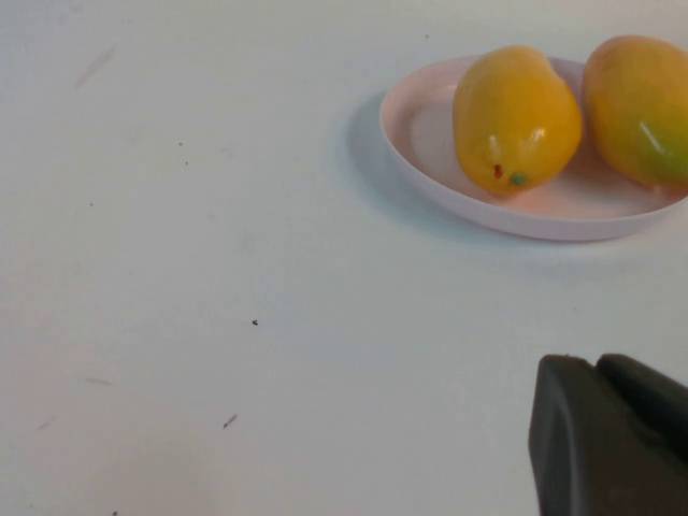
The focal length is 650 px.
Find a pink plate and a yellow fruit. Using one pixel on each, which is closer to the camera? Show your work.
Pink plate: pixel (591, 203), depth ≈ 34.8 cm
Yellow fruit: pixel (517, 113), depth ≈ 31.5 cm
Comparison: 31.5 < 34.8
Closer: yellow fruit
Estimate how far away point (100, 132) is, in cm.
39.8
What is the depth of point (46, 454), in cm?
23.4
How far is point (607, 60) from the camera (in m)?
0.37
